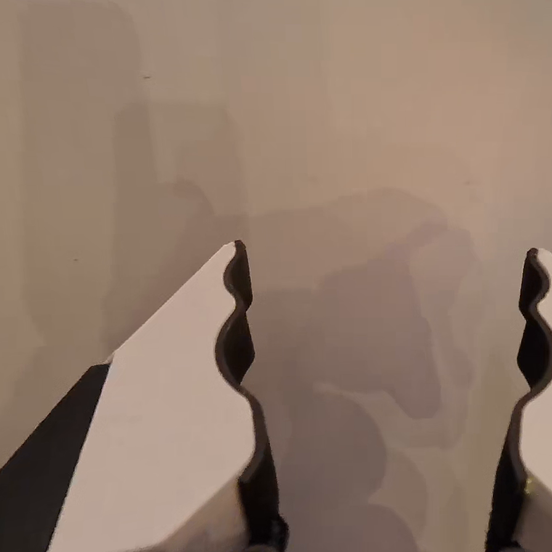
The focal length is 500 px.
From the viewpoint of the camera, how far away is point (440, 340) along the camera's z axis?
0.166 m

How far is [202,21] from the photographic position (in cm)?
24.9

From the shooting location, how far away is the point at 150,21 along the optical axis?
25.5 centimetres

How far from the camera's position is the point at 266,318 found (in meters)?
0.185

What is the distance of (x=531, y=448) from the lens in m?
0.066

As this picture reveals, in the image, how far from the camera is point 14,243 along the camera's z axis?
22.2 centimetres

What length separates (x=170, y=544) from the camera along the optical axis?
6.4cm
